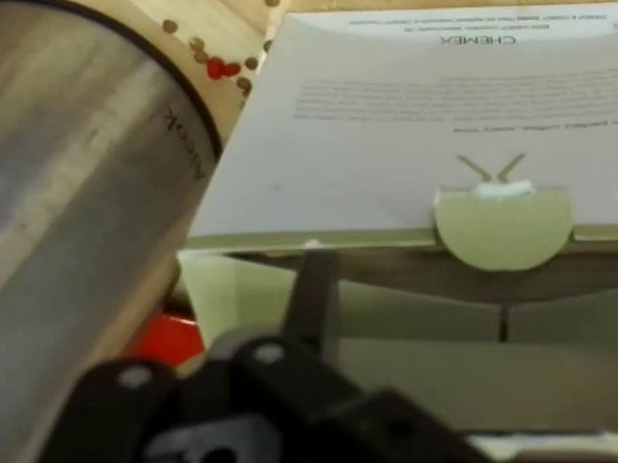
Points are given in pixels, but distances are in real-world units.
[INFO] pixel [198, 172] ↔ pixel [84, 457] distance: 10 inches
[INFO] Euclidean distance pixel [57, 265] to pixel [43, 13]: 5 inches
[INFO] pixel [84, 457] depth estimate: 4 inches
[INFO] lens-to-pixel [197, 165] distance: 13 inches
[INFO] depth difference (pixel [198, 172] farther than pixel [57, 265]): 3 inches
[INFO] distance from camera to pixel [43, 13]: 12 inches
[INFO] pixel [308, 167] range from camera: 8 inches
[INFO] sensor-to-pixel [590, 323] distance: 7 inches
